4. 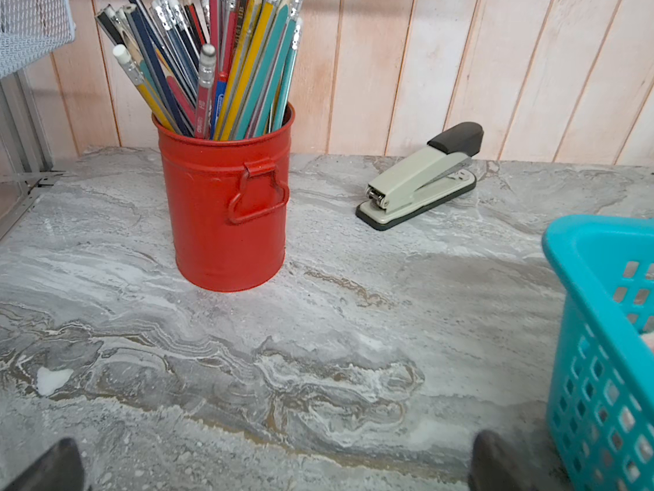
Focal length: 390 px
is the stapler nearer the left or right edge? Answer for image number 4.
right
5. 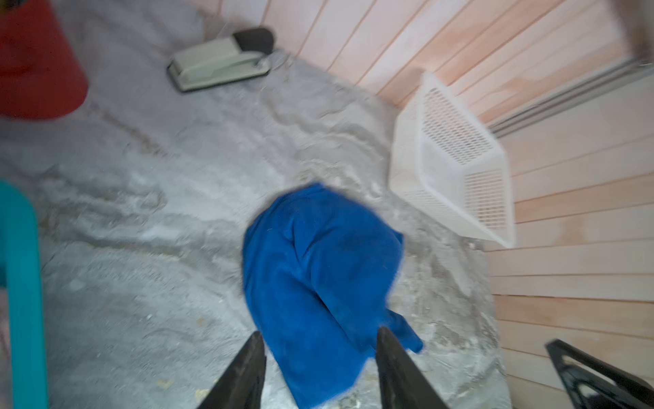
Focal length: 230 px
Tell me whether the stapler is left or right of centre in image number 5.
left
